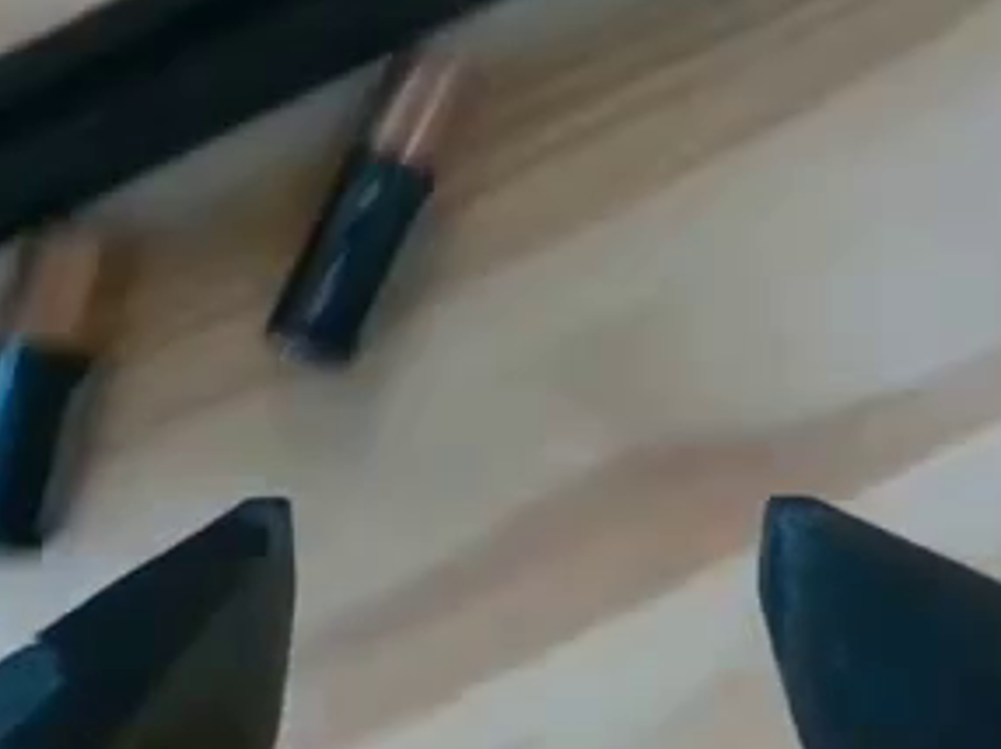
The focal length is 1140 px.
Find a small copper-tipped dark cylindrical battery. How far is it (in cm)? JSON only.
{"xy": [383, 187], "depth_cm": 16.6}
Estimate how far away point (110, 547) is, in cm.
17.4
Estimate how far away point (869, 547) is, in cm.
9.2
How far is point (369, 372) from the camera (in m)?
0.174
